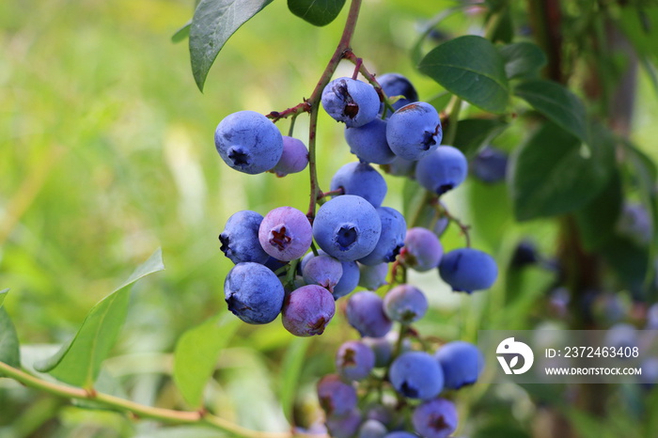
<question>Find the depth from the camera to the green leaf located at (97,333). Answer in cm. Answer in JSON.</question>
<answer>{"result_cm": 25.5}</answer>
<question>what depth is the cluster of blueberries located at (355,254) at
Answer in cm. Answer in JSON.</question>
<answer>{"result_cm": 20.4}</answer>
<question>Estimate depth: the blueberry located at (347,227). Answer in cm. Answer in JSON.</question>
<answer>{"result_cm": 20.0}</answer>
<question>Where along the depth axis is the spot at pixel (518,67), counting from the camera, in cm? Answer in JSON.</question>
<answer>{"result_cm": 25.9}</answer>
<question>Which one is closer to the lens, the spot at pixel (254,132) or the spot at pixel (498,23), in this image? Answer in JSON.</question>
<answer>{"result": "spot at pixel (254,132)"}</answer>
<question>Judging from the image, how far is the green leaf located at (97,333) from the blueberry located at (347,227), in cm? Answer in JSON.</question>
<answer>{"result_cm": 9.3}</answer>
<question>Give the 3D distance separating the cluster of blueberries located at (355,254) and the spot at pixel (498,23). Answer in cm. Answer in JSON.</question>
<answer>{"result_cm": 12.2}</answer>
